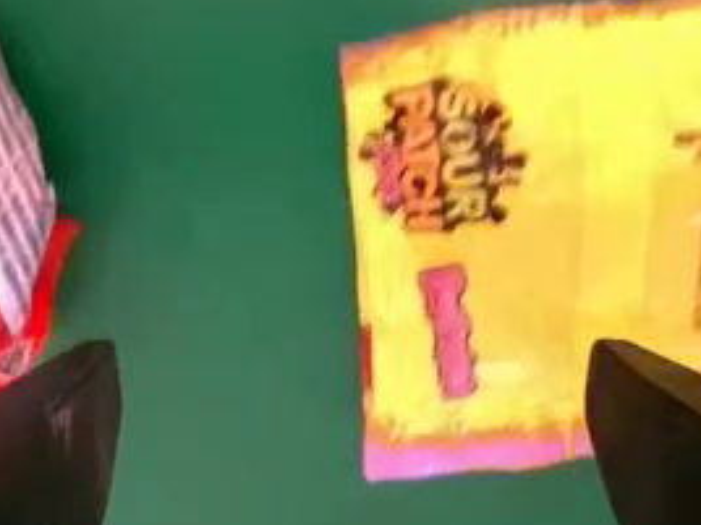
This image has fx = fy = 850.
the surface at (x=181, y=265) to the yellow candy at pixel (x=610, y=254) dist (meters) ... 0.07
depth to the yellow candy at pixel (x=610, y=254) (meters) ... 0.14
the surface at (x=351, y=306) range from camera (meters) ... 0.14
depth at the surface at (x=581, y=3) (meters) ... 0.13
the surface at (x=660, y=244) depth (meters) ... 0.14
